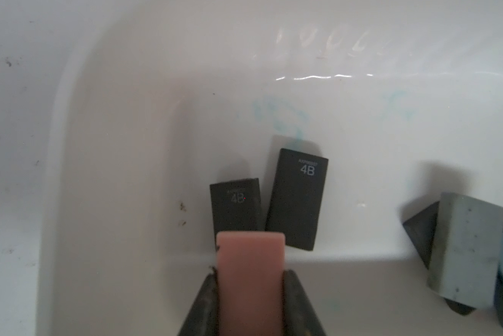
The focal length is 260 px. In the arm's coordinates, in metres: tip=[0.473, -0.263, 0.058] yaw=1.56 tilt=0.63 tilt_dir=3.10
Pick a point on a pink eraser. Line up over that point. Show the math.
Pink eraser: pixel (251, 258)
Where the gripper would land: (247, 283)
Offset right in the image ≈ 0.001 m
Offset up in the image ≈ 0.011 m
Image right, in the arm's axes = (cos(yaw), sin(yaw)) = (cos(1.56), sin(1.56)) = (0.011, 1.000)
Image up, in the arm's axes = (-sin(yaw), cos(yaw)) = (-1.000, 0.011)
Move = offset right × image right + offset up × image up = 0.001 × (0.011, 1.000) + 0.011 × (-1.000, 0.011) = (-0.011, 0.001) m
Target = tip + move = (0.473, -0.263) + (-0.011, 0.001) = (0.462, -0.262) m
Distance to move = √((-0.011)² + 0.001²) = 0.011 m
Lined up to begin with (within 0.02 m)? 0.011 < 0.02, so yes
